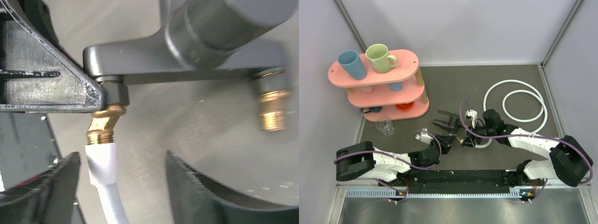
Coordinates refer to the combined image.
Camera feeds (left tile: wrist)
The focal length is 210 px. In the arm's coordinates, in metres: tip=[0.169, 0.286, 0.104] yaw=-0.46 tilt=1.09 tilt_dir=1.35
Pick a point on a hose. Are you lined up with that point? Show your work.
Hose: at (118, 219)
Spot straight below the gripper: (159, 160)
Offset right in the image ≈ -0.006 m
Offset up in the image ≈ -0.043 m
Image right, in the arm's axes = (cos(yaw), sin(yaw)) = (cos(-0.46), sin(-0.46)) = (0.896, -0.444)
Image up, in the arm's axes = (-sin(yaw), cos(yaw)) = (0.444, 0.896)
Move = offset right × image right + offset up × image up = -0.006 × (0.896, -0.444) + (-0.043) × (0.444, 0.896) = (-0.024, -0.036) m
Goal = tip + move = (0.169, 0.286) + (-0.024, -0.036) = (0.145, 0.250) m
Length of the move = √((-0.024)² + (-0.036)²) = 0.043 m
Lined up (within 0.02 m)? 0.043 ≥ 0.02, so no
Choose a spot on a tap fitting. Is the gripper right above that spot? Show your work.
Tap fitting: at (188, 56)
Spot straight below the gripper: (159, 160)
Offset right in the image ≈ 0.048 m
Offset up in the image ≈ 0.064 m
Image right, in the arm's axes = (cos(yaw), sin(yaw)) = (cos(-0.46), sin(-0.46)) = (0.896, -0.444)
Image up, in the arm's axes = (-sin(yaw), cos(yaw)) = (0.444, 0.896)
Move = offset right × image right + offset up × image up = 0.048 × (0.896, -0.444) + 0.064 × (0.444, 0.896) = (0.071, 0.036) m
Goal = tip + move = (0.169, 0.286) + (0.071, 0.036) = (0.240, 0.322) m
Length of the move = √(0.071² + 0.036²) = 0.080 m
Lined up (within 0.02 m)? 0.080 ≥ 0.02, so no
